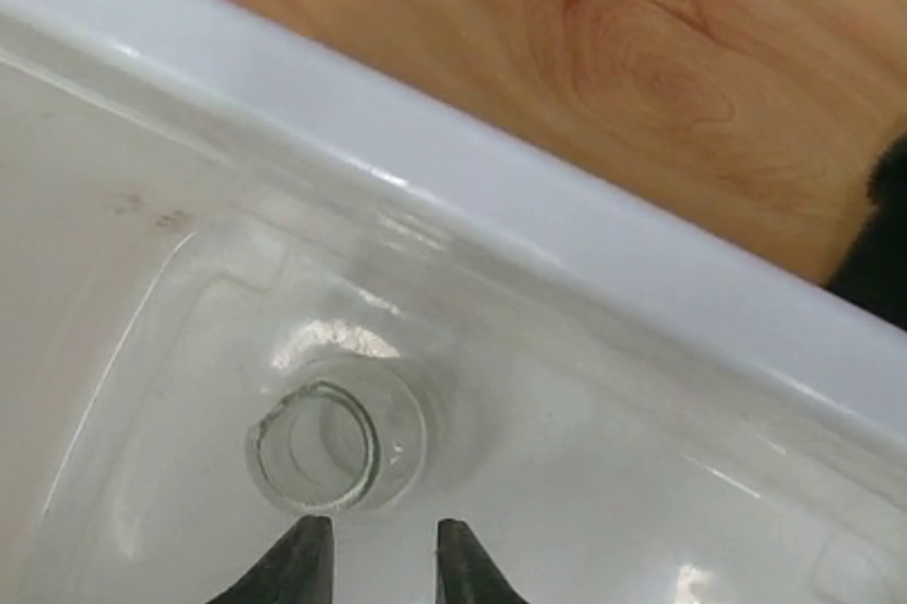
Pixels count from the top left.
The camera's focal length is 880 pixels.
My fingers vs the white bin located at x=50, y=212: how far apart, left to right, in m? Return JSON. Use signs: + is right. Answer: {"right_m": -0.095}
How much does the wrist need to advance for the fingertips to be even with the white bin, in m? Return JSON. Answer: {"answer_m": 0.117}
